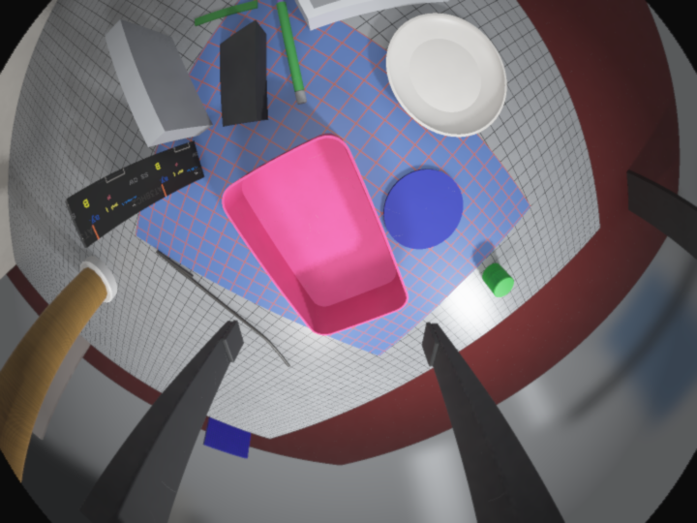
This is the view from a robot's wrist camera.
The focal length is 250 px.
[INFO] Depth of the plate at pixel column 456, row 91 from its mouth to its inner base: 1.4 cm
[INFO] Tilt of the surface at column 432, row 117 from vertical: 64°
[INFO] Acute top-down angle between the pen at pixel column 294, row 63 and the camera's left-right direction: 80°
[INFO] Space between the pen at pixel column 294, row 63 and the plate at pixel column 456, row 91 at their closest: 8.0 cm
